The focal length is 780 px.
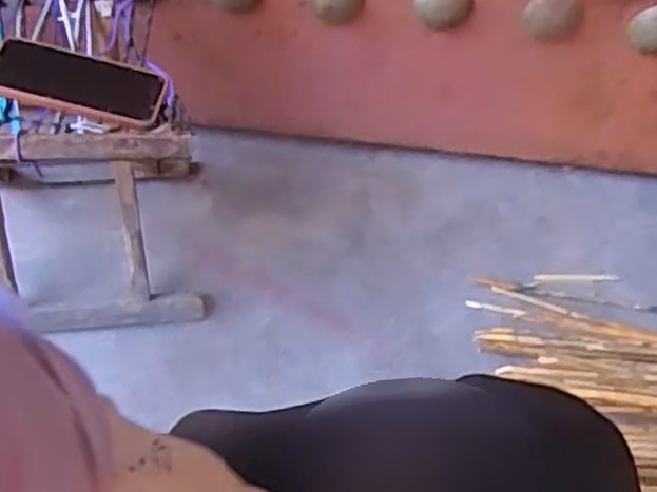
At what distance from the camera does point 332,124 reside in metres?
1.100

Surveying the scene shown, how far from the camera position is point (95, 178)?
3.443 ft

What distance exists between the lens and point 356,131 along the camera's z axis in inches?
43.53

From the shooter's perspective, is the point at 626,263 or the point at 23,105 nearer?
the point at 23,105

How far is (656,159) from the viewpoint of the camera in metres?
1.107

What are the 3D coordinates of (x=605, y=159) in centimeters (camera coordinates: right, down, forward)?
(36.9, -11.7, 110.4)

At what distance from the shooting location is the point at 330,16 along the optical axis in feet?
2.978

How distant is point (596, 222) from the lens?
1.096 meters

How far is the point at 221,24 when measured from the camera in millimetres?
966

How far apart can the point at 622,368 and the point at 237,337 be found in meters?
0.439

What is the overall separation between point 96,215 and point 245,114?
0.252 m

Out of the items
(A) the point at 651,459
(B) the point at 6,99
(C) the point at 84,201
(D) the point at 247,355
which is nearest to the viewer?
(B) the point at 6,99

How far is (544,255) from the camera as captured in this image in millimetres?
1049

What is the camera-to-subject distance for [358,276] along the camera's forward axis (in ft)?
3.349

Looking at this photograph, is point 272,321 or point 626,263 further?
point 626,263

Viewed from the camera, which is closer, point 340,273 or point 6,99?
point 6,99

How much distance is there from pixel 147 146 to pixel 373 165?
0.487 meters

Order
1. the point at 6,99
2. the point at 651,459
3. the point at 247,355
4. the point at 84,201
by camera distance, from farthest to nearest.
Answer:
the point at 84,201 → the point at 247,355 → the point at 651,459 → the point at 6,99

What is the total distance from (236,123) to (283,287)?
10.29 inches

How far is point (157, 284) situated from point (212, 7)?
13.93 inches

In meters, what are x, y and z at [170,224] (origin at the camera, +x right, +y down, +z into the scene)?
(-0.215, -0.029, 1.044)

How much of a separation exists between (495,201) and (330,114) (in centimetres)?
25.5

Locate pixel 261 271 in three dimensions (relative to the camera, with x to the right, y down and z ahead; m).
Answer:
(-0.089, 0.033, 1.011)
